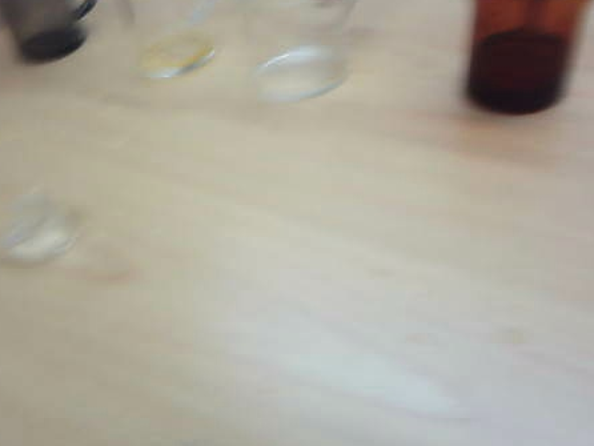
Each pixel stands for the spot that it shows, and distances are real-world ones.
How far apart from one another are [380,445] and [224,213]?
5.07 inches

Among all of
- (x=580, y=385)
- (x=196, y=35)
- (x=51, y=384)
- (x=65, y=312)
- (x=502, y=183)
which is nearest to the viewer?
(x=580, y=385)

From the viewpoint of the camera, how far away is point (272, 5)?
0.433 meters

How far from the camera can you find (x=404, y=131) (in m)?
0.309

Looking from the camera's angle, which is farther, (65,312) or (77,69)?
(77,69)

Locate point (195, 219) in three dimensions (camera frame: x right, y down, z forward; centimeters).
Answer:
(-4.7, -0.2, 27.8)

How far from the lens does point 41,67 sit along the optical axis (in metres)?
0.406

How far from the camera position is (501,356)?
21.0cm

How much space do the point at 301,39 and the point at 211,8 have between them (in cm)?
9.0

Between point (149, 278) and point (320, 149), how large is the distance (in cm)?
10.9

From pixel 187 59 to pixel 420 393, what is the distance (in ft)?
0.888

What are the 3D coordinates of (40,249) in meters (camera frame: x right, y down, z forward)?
(-0.118, 0.012, 0.273)

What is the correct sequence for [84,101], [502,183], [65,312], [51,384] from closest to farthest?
[51,384] → [65,312] → [502,183] → [84,101]

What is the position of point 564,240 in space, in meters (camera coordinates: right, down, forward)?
(0.105, 0.007, 0.245)

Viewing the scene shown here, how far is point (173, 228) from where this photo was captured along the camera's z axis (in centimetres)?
27.5

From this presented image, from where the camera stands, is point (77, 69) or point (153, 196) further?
point (77, 69)

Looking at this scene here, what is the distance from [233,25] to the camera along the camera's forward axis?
1.369 feet

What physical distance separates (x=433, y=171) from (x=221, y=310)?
0.119 meters

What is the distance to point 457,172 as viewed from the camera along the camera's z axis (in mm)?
282

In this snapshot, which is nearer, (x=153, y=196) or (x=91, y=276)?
(x=91, y=276)

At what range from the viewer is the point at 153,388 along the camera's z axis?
21.4cm

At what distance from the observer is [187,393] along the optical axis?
0.211 m

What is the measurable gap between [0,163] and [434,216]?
9.19 inches
